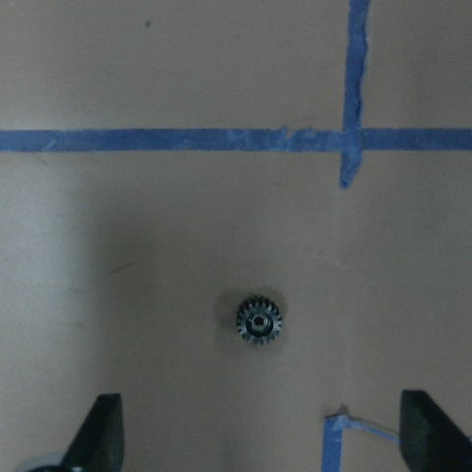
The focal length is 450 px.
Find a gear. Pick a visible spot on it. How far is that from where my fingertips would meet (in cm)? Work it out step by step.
Where the fingertips would meet: pixel (258, 400), depth ≈ 16.0 cm
Gear: pixel (258, 322), depth ≈ 22.2 cm
Forward = object depth - fingertip depth = 22.2 - 16.0 = 6.2 cm
Right of the fingertips ≈ 0.5 cm
Down from the fingertips ≈ -1.6 cm
Distance = sqrt(forward^2 + right^2 + down^2) = sqrt(6.2^2 + 0.5^2 + (-1.6)^2) = 6.4 cm
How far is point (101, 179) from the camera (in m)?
0.213
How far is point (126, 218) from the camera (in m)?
0.216
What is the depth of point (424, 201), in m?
0.213
